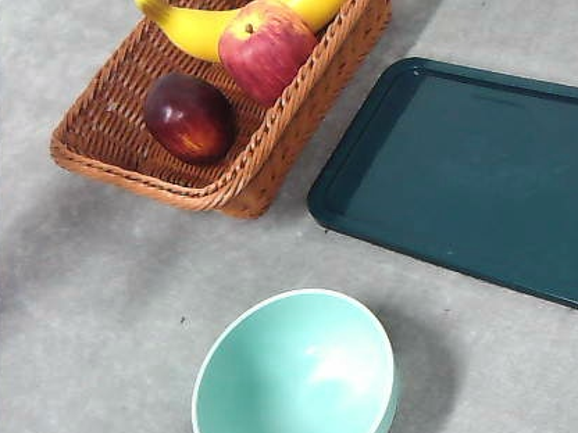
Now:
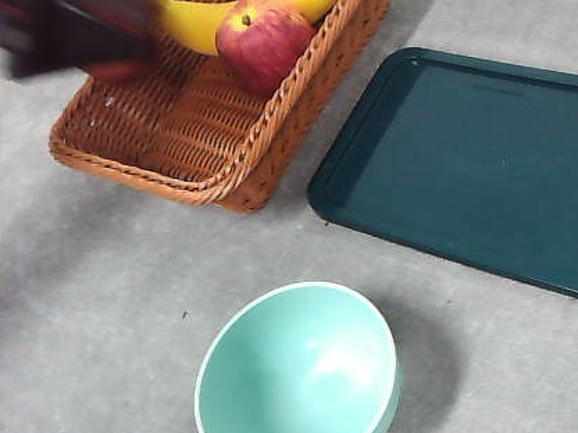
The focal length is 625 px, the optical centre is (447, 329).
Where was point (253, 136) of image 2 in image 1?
[254, 144]
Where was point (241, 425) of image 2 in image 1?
[238, 431]
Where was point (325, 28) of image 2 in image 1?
[328, 37]
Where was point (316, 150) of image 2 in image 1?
[316, 158]
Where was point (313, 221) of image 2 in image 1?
[312, 228]
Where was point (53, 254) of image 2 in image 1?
[52, 258]
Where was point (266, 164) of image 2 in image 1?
[266, 171]
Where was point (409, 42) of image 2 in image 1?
[410, 52]
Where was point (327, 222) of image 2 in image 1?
[326, 230]
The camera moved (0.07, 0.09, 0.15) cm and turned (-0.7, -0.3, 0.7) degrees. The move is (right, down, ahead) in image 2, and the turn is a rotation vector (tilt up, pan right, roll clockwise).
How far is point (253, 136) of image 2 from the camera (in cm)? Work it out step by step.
In image 1: (254, 144)
Lens distortion: small
Without the rotation = (254, 144) rotated by (0.7, 0.3, -0.7) degrees = (255, 138)
Disparity in x = 255 - 253 = 2 px, too small to triangulate
Estimated depth ≈ 42.3 cm
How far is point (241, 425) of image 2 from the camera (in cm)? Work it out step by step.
In image 1: (238, 431)
Lens distortion: small
Without the rotation = (238, 431) rotated by (0.7, 0.3, -0.7) degrees = (243, 426)
Disparity in x = 243 - 241 = 2 px, too small to triangulate
Estimated depth ≈ 36.5 cm
